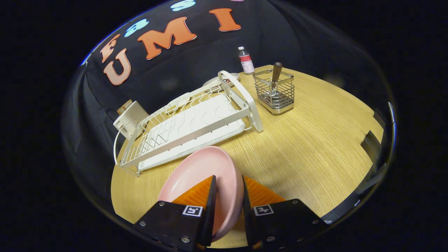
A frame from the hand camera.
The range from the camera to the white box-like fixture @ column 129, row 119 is 0.376m.
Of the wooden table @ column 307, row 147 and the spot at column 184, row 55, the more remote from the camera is the spot at column 184, row 55.
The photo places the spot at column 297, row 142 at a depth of 0.205m.
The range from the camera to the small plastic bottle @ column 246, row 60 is 0.460m.
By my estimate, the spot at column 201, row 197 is 0.090m from the camera.
